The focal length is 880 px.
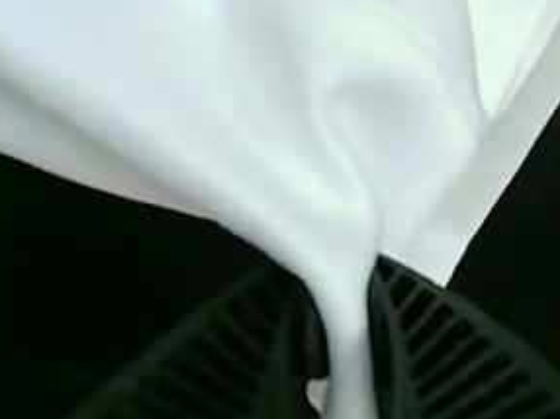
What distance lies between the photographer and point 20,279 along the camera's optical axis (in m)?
0.21

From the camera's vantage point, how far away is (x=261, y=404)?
0.331 ft

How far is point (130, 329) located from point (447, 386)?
0.12 metres

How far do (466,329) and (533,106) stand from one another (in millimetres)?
72

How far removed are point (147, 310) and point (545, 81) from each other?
3.99 inches

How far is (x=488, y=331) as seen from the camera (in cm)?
10.9

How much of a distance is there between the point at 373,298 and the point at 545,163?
7.2cm

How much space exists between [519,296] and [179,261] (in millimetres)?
75

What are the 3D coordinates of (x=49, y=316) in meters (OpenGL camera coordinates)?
(-0.051, -0.023, -0.210)

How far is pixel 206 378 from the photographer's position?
0.345ft

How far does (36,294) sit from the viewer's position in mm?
208

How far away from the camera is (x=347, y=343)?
12.3 centimetres

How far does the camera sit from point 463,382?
100 millimetres

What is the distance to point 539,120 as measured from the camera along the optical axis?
17.0 cm

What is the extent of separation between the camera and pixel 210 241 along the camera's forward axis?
0.641 feet

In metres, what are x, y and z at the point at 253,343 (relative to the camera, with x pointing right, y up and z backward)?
(-0.003, -0.016, -0.110)

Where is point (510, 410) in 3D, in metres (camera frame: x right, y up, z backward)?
(0.025, -0.022, -0.095)
